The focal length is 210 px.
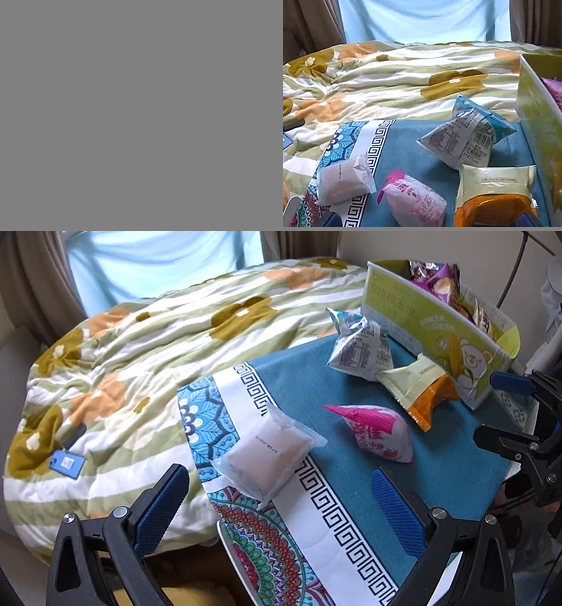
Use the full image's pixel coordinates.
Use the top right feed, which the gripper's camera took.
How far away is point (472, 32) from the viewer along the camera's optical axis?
1.392 m

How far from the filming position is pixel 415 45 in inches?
49.05

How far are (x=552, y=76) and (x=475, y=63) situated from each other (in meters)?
0.603

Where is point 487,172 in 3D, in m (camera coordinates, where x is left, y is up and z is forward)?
(-0.076, -0.066, 0.223)

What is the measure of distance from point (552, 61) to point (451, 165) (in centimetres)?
26.0

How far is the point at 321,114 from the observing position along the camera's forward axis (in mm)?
827

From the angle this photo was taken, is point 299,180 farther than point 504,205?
Yes

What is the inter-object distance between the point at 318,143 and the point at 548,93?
2.419 ft

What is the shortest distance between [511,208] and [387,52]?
41.78 inches

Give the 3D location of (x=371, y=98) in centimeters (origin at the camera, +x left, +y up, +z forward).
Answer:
(21.6, 7.0, 85.6)

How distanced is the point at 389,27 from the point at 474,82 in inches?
36.96

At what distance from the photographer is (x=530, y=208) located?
7.38 inches

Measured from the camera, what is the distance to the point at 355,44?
4.032ft

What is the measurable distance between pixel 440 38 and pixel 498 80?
2.523 feet

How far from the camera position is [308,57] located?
110.9cm

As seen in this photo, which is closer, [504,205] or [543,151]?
[504,205]

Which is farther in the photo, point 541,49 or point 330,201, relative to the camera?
point 541,49

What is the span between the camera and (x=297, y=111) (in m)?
0.820

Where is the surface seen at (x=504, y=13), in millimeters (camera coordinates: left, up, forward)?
(-571, 750, 1279)

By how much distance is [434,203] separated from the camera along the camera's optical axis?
226 mm

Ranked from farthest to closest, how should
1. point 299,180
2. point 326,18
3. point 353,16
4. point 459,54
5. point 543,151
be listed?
1. point 353,16
2. point 326,18
3. point 459,54
4. point 299,180
5. point 543,151

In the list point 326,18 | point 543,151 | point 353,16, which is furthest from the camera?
point 353,16

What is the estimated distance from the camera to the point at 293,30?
126.7 centimetres
